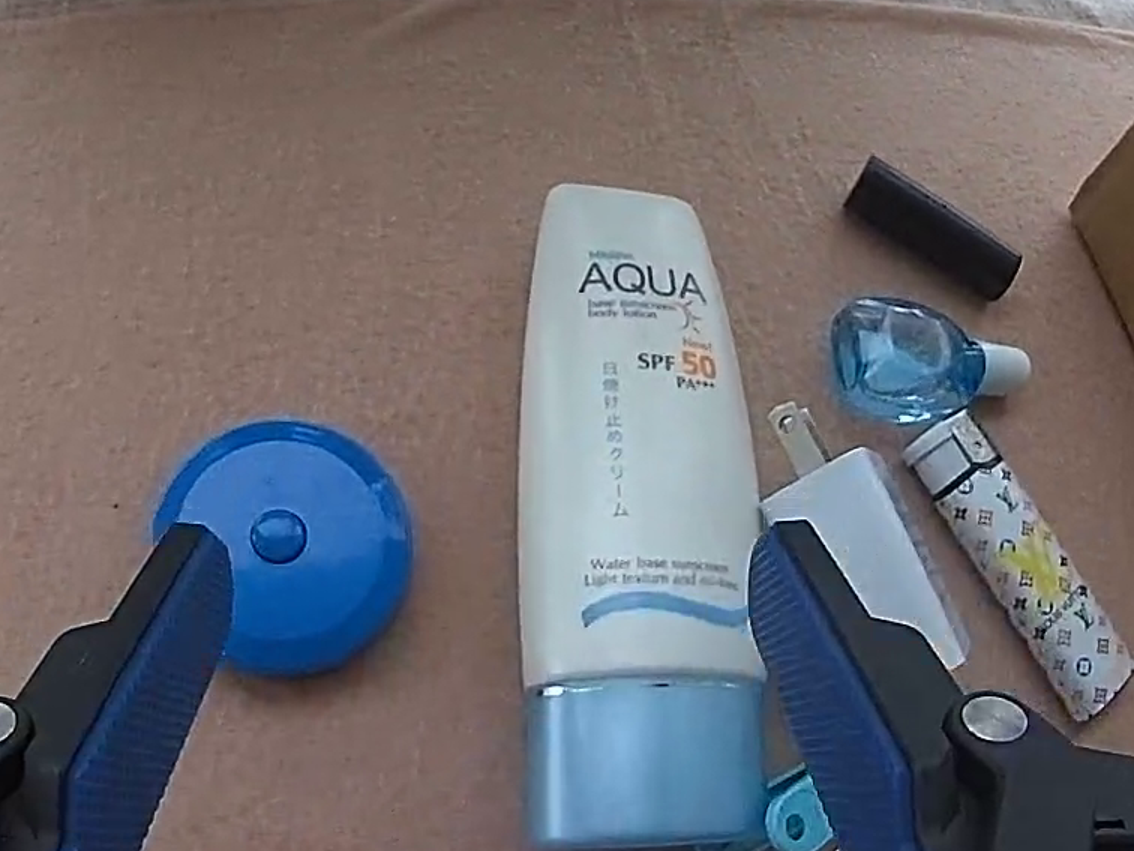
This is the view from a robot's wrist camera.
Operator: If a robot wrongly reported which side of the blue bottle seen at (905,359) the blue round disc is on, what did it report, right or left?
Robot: right
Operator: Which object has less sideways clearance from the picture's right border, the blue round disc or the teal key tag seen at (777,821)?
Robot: the teal key tag
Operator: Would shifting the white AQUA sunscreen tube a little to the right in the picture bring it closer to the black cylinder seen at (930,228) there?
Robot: yes
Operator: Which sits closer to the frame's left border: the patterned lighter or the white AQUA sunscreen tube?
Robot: the white AQUA sunscreen tube
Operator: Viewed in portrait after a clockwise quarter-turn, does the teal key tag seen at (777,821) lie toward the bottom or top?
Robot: bottom
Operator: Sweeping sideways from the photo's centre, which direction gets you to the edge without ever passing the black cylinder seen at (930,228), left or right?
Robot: left
